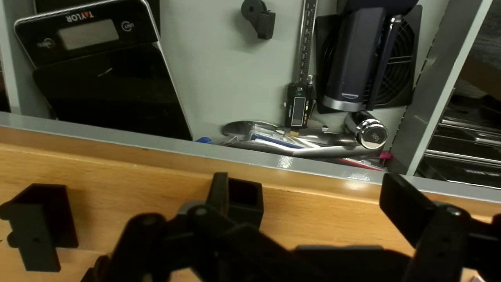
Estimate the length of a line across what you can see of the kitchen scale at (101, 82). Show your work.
Physical span ≈ 15.1 cm
Edge pixels: (46, 98), (164, 60)
Apparent span = √((164 - 46)² + (98 - 60)²) = 124 px
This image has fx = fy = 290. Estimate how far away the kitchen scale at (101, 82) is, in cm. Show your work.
Depth = focal length × physical span / apparent span = 290 × 15.1 / 124 = 35.3 cm
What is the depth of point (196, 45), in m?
0.372
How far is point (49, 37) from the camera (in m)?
0.321
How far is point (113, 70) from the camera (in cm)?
34.0
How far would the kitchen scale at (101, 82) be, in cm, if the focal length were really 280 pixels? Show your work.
Depth = focal length × physical span / apparent span = 280 × 15.1 / 124 = 34.1 cm
